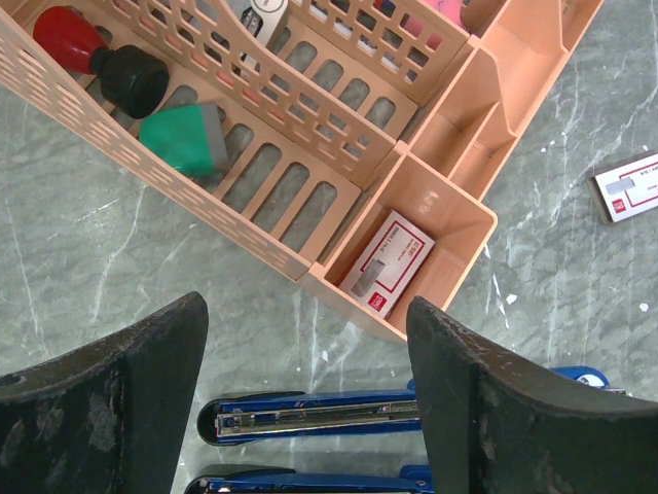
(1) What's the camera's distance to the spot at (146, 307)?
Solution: 29 centimeters from the camera.
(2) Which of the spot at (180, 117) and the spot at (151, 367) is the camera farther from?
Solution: That's the spot at (180, 117).
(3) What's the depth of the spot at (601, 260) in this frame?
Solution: Close to 35 centimeters.
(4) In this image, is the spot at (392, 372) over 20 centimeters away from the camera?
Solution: Yes
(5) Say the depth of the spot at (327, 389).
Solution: 30 centimeters or so.
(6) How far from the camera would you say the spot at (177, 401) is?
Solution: The depth is 12 centimeters.
